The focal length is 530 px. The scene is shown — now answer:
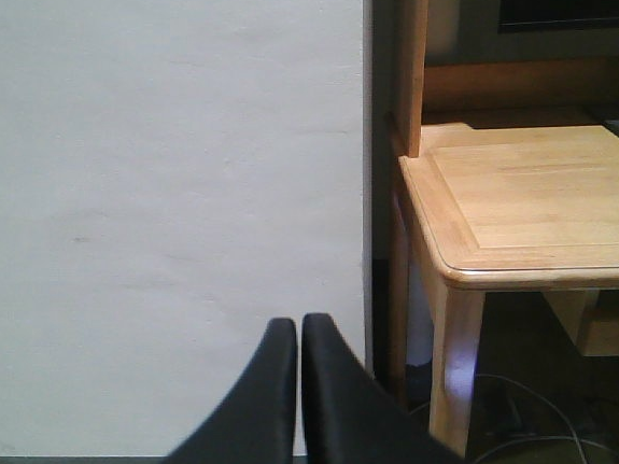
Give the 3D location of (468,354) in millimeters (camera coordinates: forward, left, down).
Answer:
(578, -169, 130)

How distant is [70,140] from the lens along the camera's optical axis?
745mm

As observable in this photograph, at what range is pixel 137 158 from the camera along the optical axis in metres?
0.758

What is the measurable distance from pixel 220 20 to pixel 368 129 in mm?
244

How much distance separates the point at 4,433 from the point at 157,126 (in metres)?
0.700

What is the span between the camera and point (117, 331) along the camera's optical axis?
90.3cm

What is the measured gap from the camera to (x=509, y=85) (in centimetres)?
92.7

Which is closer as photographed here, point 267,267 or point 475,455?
point 267,267

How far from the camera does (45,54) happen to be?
68.9 cm

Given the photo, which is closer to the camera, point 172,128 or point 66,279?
point 172,128

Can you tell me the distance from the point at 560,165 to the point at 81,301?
748mm

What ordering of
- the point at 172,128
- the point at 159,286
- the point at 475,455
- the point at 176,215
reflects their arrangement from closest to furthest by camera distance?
1. the point at 172,128
2. the point at 176,215
3. the point at 159,286
4. the point at 475,455

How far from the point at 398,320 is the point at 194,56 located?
0.686m

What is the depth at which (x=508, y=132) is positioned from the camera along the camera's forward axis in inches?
32.64

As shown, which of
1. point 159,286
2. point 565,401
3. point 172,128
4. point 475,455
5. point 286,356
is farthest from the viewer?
point 565,401

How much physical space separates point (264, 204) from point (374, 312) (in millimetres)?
477

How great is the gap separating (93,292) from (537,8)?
2.604 ft

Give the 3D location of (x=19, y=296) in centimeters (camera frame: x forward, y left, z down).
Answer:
(87.1, 47.3, 10.5)

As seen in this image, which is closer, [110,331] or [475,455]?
[110,331]

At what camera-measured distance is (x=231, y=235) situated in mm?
816

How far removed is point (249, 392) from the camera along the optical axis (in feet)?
0.281

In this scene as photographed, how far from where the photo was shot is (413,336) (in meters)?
1.192

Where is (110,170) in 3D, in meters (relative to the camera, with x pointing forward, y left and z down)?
(0.766, 0.288, -0.089)
